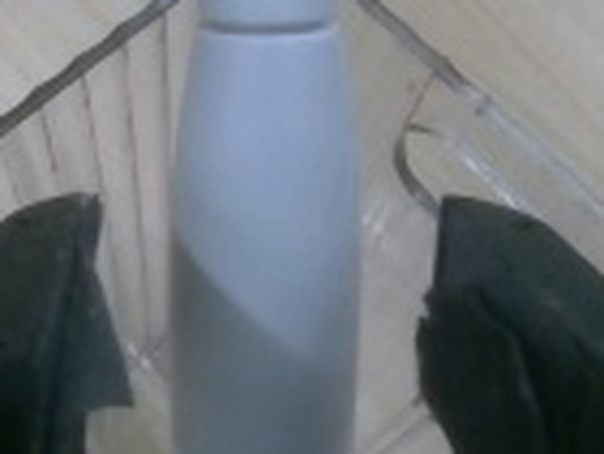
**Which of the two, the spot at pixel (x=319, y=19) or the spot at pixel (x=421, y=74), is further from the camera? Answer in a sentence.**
Of the spot at pixel (x=319, y=19) and the spot at pixel (x=421, y=74), the one farther from the camera is the spot at pixel (x=421, y=74).

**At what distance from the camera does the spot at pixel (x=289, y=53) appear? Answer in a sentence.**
The distance between the lens and the spot at pixel (x=289, y=53) is 87 mm.

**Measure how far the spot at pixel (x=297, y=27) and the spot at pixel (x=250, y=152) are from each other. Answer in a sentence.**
The Euclidean distance from the spot at pixel (x=297, y=27) to the spot at pixel (x=250, y=152) measures 12 mm.

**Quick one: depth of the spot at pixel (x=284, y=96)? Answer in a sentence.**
In camera coordinates, the spot at pixel (x=284, y=96) has a depth of 87 mm.

